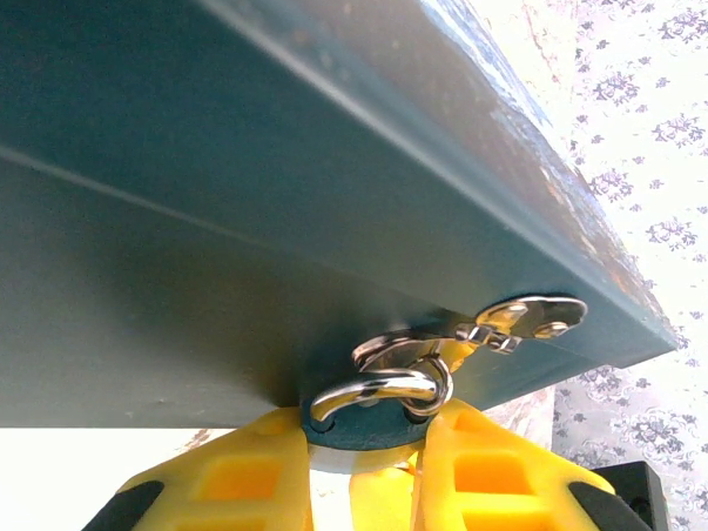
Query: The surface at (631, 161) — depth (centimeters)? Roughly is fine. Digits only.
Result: 54
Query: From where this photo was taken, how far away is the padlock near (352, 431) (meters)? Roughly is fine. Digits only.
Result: 0.08
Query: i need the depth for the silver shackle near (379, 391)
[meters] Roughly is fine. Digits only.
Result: 0.07
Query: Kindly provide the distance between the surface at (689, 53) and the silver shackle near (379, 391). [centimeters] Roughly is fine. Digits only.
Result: 63
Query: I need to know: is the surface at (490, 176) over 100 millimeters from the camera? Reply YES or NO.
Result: NO
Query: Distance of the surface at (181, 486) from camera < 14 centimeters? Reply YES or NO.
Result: YES
